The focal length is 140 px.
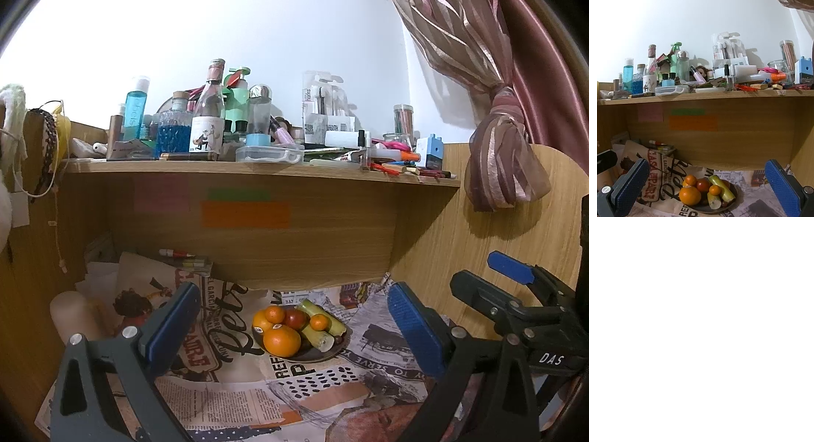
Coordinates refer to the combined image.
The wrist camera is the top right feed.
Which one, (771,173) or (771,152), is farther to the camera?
(771,152)

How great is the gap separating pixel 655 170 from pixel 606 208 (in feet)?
1.633

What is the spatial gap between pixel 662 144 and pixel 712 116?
25.6 cm

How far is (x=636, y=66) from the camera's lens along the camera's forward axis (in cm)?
61.0

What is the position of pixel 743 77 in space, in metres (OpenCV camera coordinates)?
(0.095, -0.079, 0.332)

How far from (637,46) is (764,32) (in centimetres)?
60.6

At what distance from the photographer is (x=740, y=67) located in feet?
1.086

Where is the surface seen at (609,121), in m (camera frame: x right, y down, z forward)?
(-0.436, 0.046, 0.513)

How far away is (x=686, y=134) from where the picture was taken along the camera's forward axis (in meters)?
0.566

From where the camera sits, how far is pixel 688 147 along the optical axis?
0.569m

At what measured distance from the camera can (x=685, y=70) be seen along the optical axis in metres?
0.438

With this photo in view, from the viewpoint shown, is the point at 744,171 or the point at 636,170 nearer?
the point at 636,170

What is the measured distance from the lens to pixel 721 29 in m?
0.510

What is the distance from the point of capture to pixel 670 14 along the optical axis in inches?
21.78

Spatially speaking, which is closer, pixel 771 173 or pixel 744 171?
pixel 771 173

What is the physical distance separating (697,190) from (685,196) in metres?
0.040

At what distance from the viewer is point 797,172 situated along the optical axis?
1.222ft
